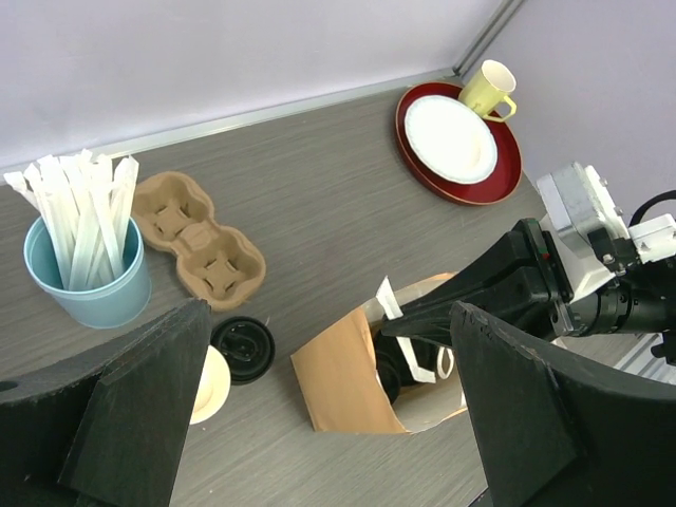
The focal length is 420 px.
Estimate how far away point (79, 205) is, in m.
0.40
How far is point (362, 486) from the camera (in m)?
0.57
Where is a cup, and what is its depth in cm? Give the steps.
Position in the image: (489, 89)
Edges: (472, 76), (515, 108)
Apparent size = sqrt((515 - 472)^2 + (108 - 76)^2) = 54 px
True size ≈ 10.9 cm
Distance = focal length * true size / apparent size = 420 * 10.9 / 54 = 84.8 cm
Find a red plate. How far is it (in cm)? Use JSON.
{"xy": [501, 184], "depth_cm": 86.8}
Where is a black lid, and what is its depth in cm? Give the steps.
Position in the image: (243, 338)
Edges: (230, 318), (260, 375)
Apparent size = sqrt((260 - 230)^2 + (375 - 318)^2) = 64 px
True size ≈ 8.6 cm
Distance = focal length * true size / apparent size = 420 * 8.6 / 64 = 56.4 cm
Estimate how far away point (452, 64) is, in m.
0.99
